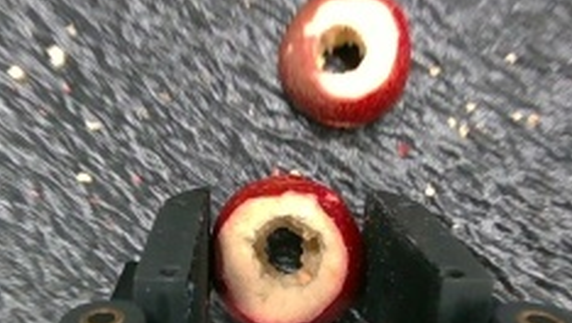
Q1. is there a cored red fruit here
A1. Yes.

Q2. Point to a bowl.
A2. I don't see any bowl in this image.

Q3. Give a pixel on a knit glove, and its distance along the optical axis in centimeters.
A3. No knit glove in view, so I can't say.

